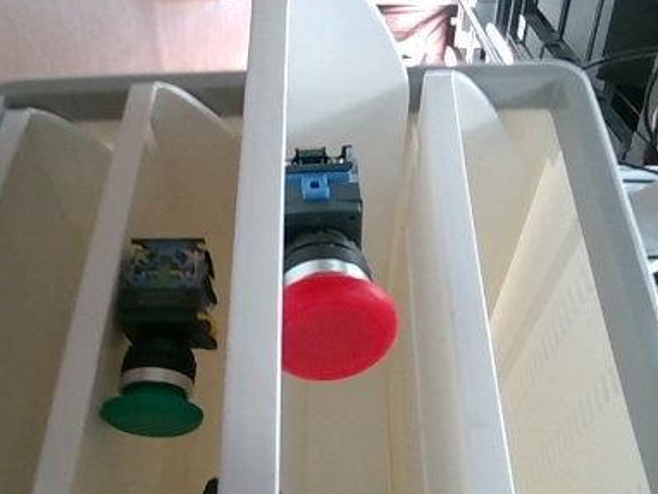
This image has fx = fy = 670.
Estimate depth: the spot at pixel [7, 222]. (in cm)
The spot at pixel [7, 222] sits about 28.6 cm away.
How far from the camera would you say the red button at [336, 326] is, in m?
Approximately 0.195 m.
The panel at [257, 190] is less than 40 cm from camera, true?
Yes
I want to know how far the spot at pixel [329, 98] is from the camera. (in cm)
Depth: 27.9 cm.
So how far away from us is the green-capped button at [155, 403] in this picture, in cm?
About 23.9 cm.
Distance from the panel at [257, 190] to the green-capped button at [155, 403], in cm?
Roughly 10.3 cm.
